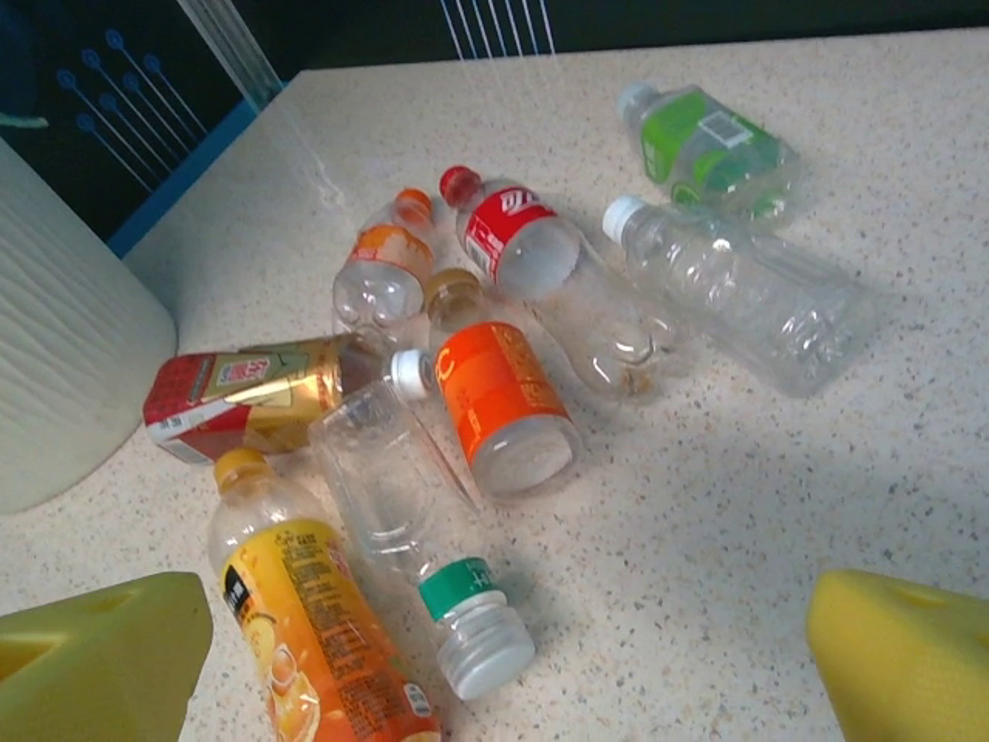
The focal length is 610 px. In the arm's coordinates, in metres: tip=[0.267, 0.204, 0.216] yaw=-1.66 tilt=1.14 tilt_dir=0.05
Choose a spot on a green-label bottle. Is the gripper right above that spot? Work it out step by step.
Green-label bottle: at (711, 149)
Spot straight below the gripper: below the picture
Offset right in the picture ≈ 0.091 m
Offset up in the picture ≈ 0.301 m
Picture right, in the arm's axes = (cos(yaw), sin(yaw)) = (cos(-1.66), sin(-1.66)) = (-0.089, -0.996)
Picture up, in the arm's axes = (-sin(yaw), cos(yaw)) = (0.996, -0.089)
Move = offset right * picture right + offset up * picture up = 0.091 * (-0.089, -0.996) + 0.301 * (0.996, -0.089) = (0.292, -0.117) m
Goal = tip + move = (0.267, 0.204) + (0.292, -0.117) = (0.559, 0.087) m
Length of the move = sqrt(0.292^2 + (-0.117)^2) = 0.315 m
Lined up (within 0.02 m)? 0.315 >= 0.02, so no
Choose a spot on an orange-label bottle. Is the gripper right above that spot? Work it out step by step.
Orange-label bottle: at (495, 394)
Spot straight below the gripper: below the picture
Offset right in the picture ≈ -0.047 m
Offset up in the picture ≈ 0.149 m
Picture right, in the arm's axes = (cos(yaw), sin(yaw)) = (cos(-1.66), sin(-1.66)) = (-0.089, -0.996)
Picture up, in the arm's axes = (-sin(yaw), cos(yaw)) = (0.996, -0.089)
Move = offset right * picture right + offset up * picture up = -0.047 * (-0.089, -0.996) + 0.149 * (0.996, -0.089) = (0.153, 0.034) m
Goal = tip + move = (0.267, 0.204) + (0.153, 0.034) = (0.420, 0.238) m
Length of the move = sqrt(0.153^2 + 0.034^2) = 0.157 m
Lined up (within 0.02 m)? 0.157 >= 0.02, so no
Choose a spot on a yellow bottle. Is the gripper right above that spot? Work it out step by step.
Yellow bottle: at (309, 619)
Spot straight below the gripper: below the picture
Offset right in the picture ≈ -0.135 m
Offset up in the picture ≈ 0.050 m
Picture right, in the arm's axes = (cos(yaw), sin(yaw)) = (cos(-1.66), sin(-1.66)) = (-0.089, -0.996)
Picture up, in the arm's axes = (-sin(yaw), cos(yaw)) = (0.996, -0.089)
Move = offset right * picture right + offset up * picture up = -0.135 * (-0.089, -0.996) + 0.050 * (0.996, -0.089) = (0.062, 0.130) m
Goal = tip + move = (0.267, 0.204) + (0.062, 0.130) = (0.329, 0.334) m
Length of the move = sqrt(0.062^2 + 0.130^2) = 0.144 m
Lined up (within 0.02 m)? 0.144 >= 0.02, so no
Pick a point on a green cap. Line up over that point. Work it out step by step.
Green cap: at (458, 589)
Spot straight below the gripper: below the picture
Offset right in the picture ≈ -0.070 m
Offset up in the picture ≈ 0.060 m
Picture right, in the arm's axes = (cos(yaw), sin(yaw)) = (cos(-1.66), sin(-1.66)) = (-0.089, -0.996)
Picture up, in the arm's axes = (-sin(yaw), cos(yaw)) = (0.996, -0.089)
Move = offset right * picture right + offset up * picture up = -0.070 * (-0.089, -0.996) + 0.060 * (0.996, -0.089) = (0.066, 0.064) m
Goal = tip + move = (0.267, 0.204) + (0.066, 0.064) = (0.333, 0.268) m
Length of the move = sqrt(0.066^2 + 0.064^2) = 0.092 m
Lined up before moving (within 0.02 m)? 0.092 >= 0.02, so no
